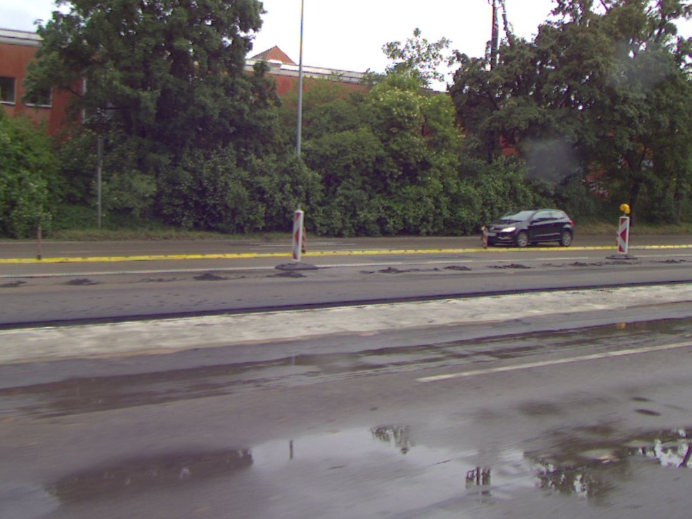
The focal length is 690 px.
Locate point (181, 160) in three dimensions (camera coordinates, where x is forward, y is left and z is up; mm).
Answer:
(24324, 6009, 3461)

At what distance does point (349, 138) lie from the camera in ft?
92.2

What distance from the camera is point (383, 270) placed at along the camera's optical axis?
46.7 feet

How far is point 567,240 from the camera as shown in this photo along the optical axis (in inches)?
1018

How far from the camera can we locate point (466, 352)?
760 centimetres

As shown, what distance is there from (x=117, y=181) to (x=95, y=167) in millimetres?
1737

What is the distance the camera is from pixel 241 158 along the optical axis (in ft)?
86.9

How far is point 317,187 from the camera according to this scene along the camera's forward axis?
26998 mm

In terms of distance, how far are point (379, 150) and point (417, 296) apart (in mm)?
18275

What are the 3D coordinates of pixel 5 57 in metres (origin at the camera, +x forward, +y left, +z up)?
(27.69, 14.58, 8.29)

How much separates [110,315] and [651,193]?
40.0 m

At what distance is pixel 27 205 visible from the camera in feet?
67.9

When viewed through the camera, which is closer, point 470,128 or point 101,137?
point 101,137

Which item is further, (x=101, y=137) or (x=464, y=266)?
(x=101, y=137)

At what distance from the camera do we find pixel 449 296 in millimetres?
11615

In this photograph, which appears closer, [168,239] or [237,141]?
[168,239]

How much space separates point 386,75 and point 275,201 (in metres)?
9.68

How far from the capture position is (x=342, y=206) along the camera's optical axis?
2825cm

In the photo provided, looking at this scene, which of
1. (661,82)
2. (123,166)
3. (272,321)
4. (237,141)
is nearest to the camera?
(272,321)

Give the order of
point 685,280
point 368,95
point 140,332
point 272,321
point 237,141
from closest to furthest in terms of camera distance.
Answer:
point 140,332, point 272,321, point 685,280, point 237,141, point 368,95

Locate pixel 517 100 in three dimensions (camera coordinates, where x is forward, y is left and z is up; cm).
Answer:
(3365, -820, 741)

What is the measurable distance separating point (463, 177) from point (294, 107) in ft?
29.9

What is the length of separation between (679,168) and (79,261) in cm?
3786
